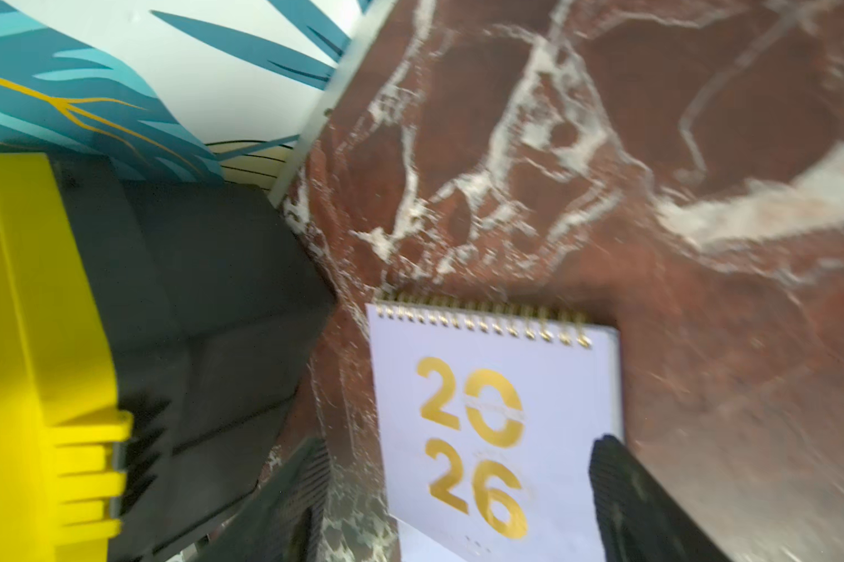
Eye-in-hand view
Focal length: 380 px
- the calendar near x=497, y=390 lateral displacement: Right 0.7 inches.
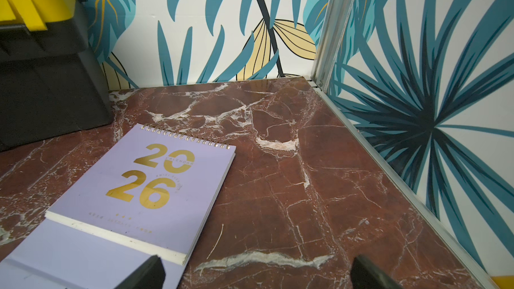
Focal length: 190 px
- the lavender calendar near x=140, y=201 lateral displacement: Left 4.8 inches.
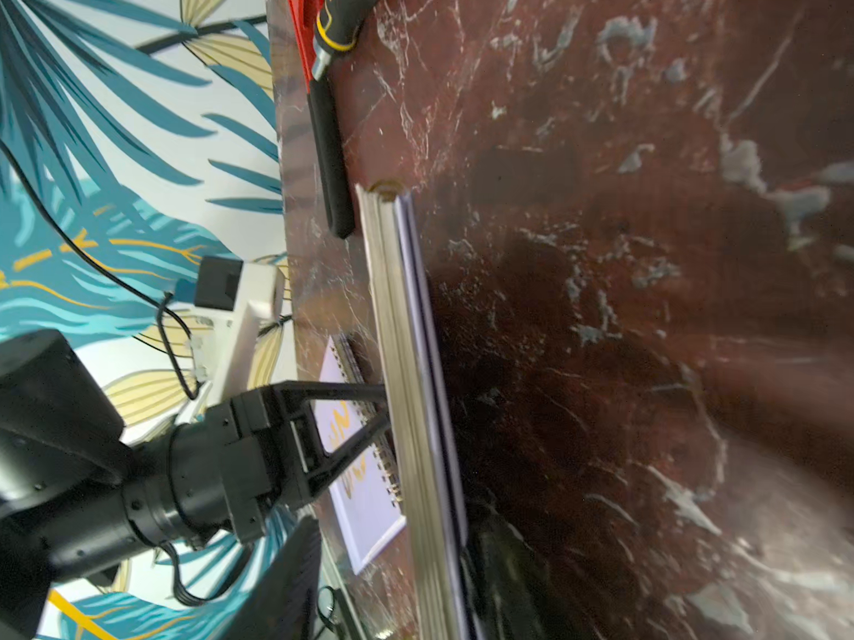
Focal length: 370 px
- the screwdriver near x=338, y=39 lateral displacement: Left 1.5 inches.
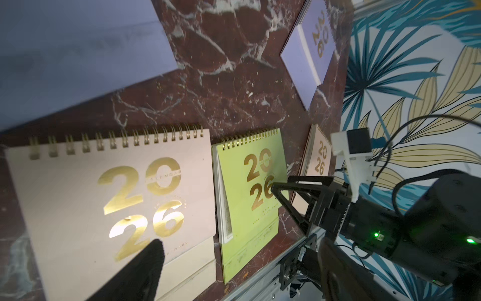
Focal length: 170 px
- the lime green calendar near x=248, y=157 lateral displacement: Right 0.5 inches.
